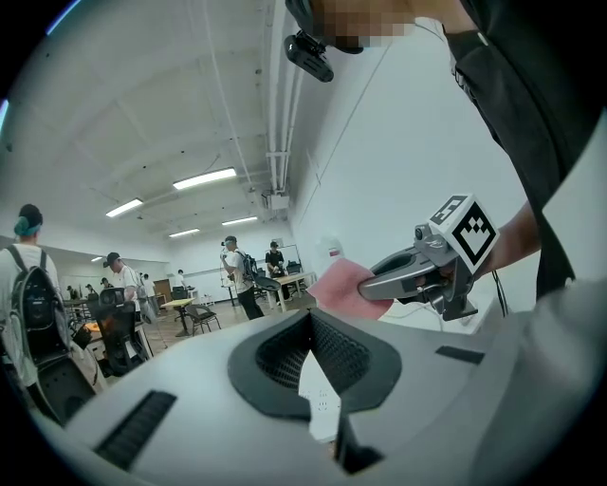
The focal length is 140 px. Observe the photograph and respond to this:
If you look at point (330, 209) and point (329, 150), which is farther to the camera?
point (330, 209)

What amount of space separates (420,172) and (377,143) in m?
0.41

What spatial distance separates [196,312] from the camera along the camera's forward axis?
2.22 m

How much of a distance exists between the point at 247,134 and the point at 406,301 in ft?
10.70

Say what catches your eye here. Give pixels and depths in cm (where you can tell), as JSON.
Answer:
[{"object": "strip", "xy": [321, 399]}, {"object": "cloth", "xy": [338, 284], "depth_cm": 19.6}]

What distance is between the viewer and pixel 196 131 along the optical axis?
1.81 meters

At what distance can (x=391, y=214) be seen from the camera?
0.94 m

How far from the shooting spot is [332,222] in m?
1.97

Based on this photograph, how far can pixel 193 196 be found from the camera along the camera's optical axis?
3.34 meters

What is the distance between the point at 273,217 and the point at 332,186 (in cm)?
407.4

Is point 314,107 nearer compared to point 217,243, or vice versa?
point 314,107

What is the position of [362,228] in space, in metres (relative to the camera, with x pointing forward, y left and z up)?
(1.323, -0.552, 0.124)

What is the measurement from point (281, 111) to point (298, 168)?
4.738ft

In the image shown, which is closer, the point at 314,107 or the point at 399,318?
the point at 399,318

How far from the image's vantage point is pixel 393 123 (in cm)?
66.4

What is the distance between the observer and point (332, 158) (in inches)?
60.32

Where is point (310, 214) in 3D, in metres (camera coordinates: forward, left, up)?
(2.834, -0.104, 0.543)

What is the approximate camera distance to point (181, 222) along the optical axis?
13.786ft
